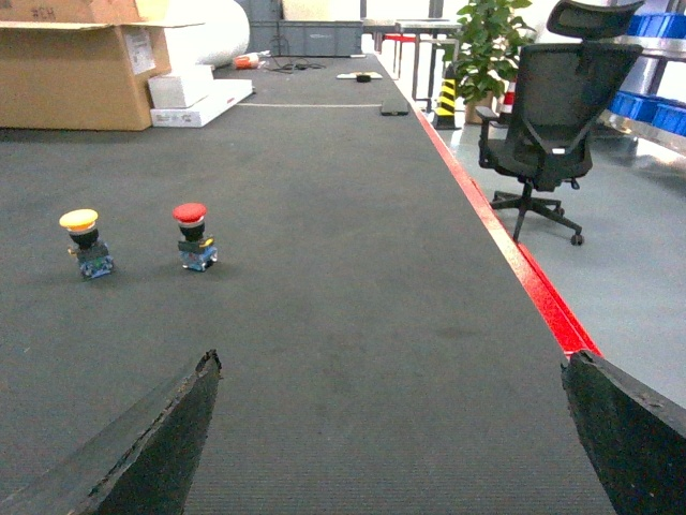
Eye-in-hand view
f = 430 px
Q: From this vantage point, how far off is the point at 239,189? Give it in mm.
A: 797 mm
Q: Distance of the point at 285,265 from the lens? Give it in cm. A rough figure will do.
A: 56 cm
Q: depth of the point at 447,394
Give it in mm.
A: 377 mm
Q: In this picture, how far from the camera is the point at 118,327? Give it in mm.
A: 445 mm
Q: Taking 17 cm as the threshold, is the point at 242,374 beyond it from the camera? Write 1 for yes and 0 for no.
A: 1
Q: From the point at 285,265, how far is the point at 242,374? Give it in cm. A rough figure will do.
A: 20 cm
